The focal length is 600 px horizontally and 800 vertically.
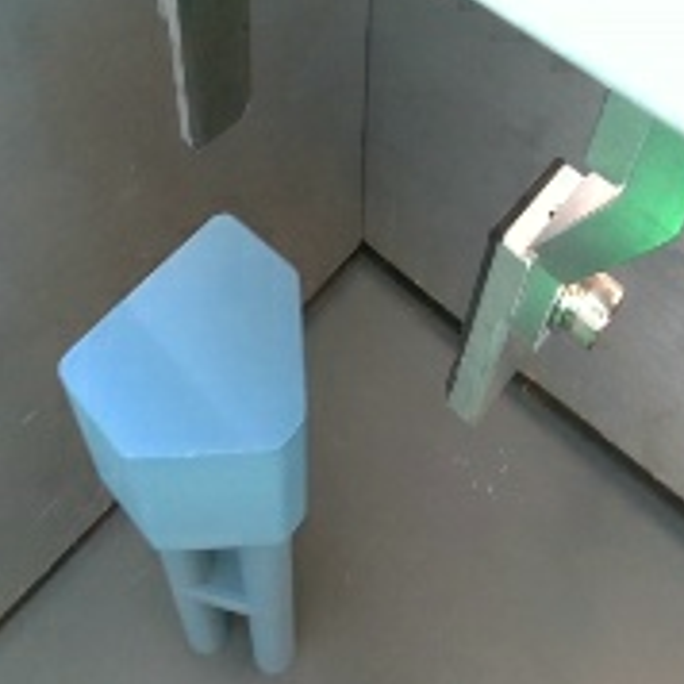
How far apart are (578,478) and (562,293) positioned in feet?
0.756

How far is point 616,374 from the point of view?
0.322 metres

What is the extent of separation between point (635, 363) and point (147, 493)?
0.260 meters

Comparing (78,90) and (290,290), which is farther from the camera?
(78,90)

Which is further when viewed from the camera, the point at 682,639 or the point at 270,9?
the point at 270,9

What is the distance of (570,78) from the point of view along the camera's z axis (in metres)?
0.330

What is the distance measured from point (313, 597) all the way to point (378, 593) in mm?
31

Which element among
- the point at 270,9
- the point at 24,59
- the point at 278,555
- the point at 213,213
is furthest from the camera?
the point at 270,9

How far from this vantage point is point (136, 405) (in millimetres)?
150

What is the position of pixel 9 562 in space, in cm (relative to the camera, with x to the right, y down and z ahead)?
(-15.2, 7.6, 26.1)

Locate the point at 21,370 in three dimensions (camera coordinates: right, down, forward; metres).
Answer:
(-0.148, 0.010, 0.265)

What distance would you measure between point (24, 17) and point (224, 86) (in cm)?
16.9

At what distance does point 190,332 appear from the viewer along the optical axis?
0.163 meters

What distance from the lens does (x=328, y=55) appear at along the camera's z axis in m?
0.372

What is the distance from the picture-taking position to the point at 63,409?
0.276 m

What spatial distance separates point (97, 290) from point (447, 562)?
0.198m

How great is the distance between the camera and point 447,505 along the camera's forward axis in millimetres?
311

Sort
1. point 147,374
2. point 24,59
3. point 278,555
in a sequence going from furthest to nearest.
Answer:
point 24,59
point 278,555
point 147,374

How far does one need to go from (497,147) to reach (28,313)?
0.257m

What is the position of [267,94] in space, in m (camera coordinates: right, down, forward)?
(-0.043, -0.107, 0.345)

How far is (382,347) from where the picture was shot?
1.173 feet

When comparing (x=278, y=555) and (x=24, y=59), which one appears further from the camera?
(x=24, y=59)

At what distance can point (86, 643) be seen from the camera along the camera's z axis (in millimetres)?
265
